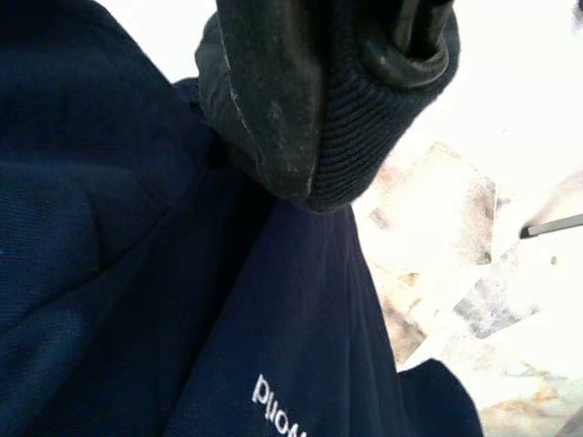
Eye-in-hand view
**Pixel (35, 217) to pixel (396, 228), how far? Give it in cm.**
79.6 cm

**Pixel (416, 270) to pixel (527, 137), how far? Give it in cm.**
36.6 cm

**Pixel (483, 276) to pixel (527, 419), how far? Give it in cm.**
58.8 cm

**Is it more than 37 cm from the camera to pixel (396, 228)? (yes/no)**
Yes.

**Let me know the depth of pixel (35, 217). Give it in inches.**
3.0 in, roughly.

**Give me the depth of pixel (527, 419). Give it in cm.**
I'd estimate 110.7 cm.

